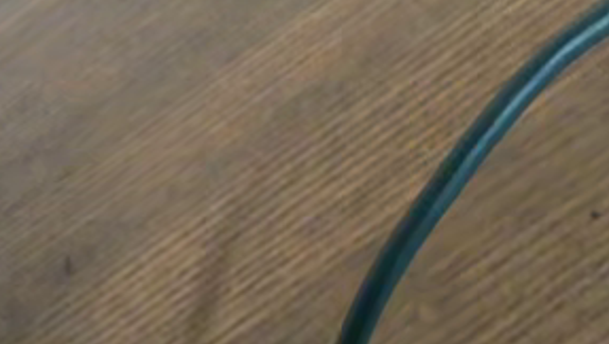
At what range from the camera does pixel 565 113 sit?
0.138 m

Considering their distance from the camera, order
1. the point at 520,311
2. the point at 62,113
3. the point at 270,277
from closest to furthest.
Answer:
the point at 520,311 → the point at 270,277 → the point at 62,113

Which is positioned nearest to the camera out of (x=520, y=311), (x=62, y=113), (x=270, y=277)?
(x=520, y=311)

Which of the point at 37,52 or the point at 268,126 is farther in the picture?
the point at 37,52

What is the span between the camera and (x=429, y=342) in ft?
0.418

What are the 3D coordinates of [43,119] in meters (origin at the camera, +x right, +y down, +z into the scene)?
(-0.070, -0.014, 0.189)

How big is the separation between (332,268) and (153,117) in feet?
0.213

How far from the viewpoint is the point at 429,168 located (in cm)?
14.3

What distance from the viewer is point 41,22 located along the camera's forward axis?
208 millimetres

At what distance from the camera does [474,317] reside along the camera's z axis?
0.415 feet

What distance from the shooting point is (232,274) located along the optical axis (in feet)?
0.486

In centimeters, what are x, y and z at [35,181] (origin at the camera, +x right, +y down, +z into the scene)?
(-6.9, 0.3, 18.0)

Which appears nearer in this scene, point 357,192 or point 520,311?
point 520,311

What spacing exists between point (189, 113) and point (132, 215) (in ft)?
0.094

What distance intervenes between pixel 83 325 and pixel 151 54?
0.240 feet

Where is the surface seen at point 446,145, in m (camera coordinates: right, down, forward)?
(0.030, -0.006, 0.144)

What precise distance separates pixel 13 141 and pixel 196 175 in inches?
2.34

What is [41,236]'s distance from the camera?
0.172m

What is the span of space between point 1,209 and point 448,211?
11.5cm

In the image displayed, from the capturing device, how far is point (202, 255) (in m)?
0.153

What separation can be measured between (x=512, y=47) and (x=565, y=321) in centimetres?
6.1

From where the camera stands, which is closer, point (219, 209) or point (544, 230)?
point (544, 230)

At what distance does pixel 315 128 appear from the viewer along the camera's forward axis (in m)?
0.158
